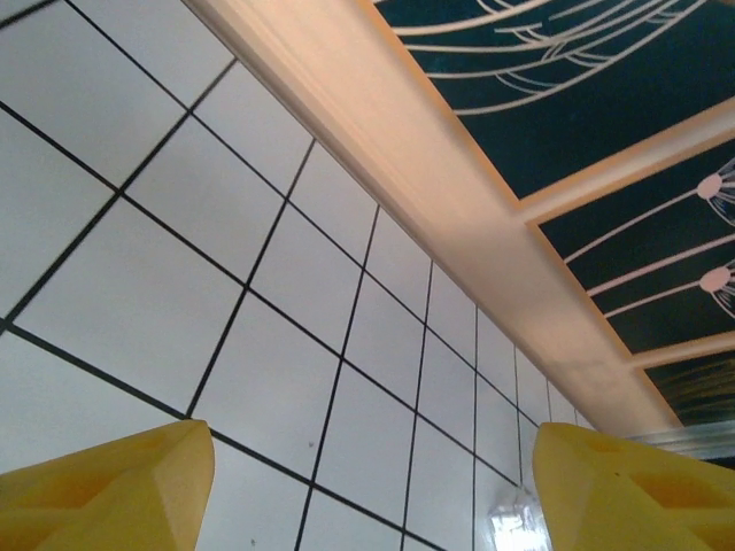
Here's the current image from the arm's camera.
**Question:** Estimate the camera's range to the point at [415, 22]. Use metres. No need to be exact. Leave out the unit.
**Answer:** 0.40

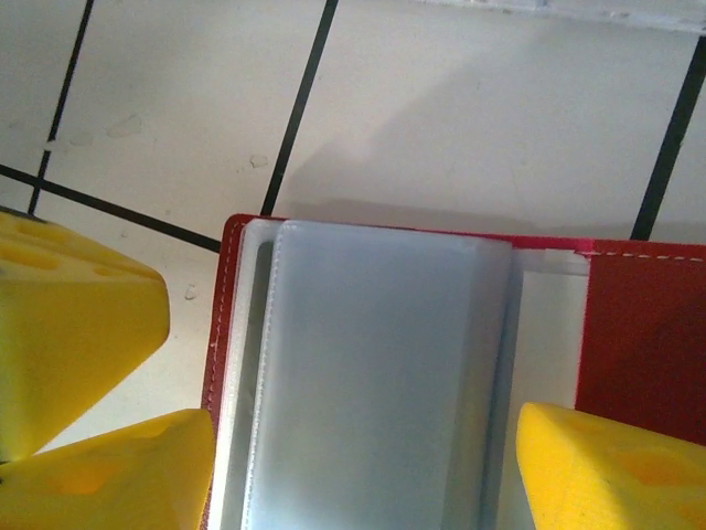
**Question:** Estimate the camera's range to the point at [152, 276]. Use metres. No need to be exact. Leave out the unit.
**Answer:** 0.10

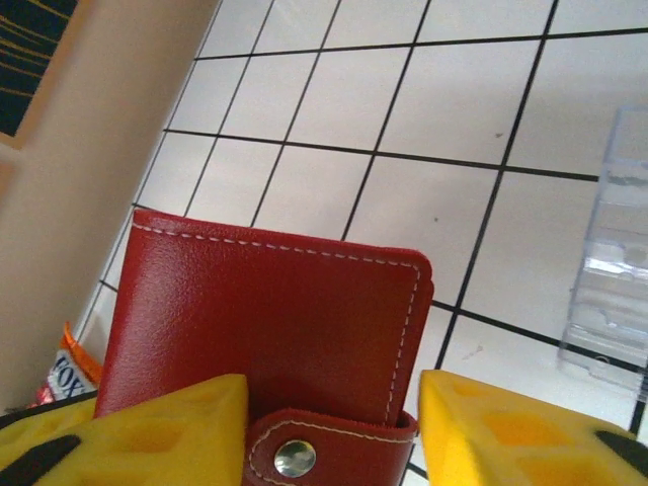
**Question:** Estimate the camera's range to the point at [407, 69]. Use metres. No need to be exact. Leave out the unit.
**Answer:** 0.33

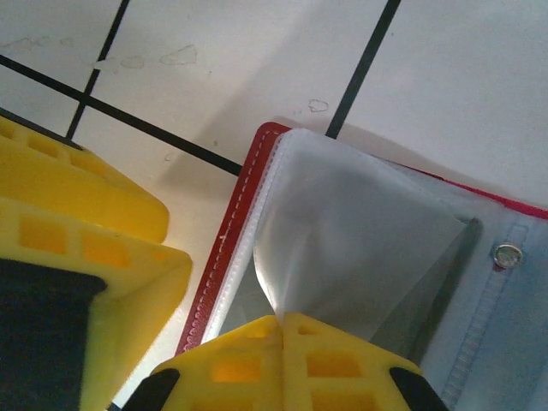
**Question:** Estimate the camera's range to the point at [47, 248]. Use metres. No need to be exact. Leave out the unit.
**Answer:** 0.06

